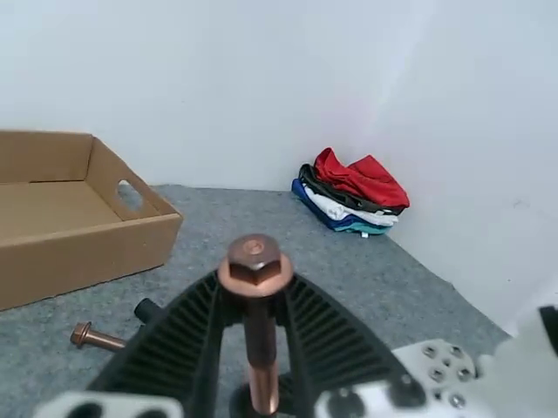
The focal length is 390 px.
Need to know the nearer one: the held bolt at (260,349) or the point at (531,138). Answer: The held bolt at (260,349)
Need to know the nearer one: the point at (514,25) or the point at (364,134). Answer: The point at (514,25)
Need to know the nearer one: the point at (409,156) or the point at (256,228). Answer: The point at (256,228)
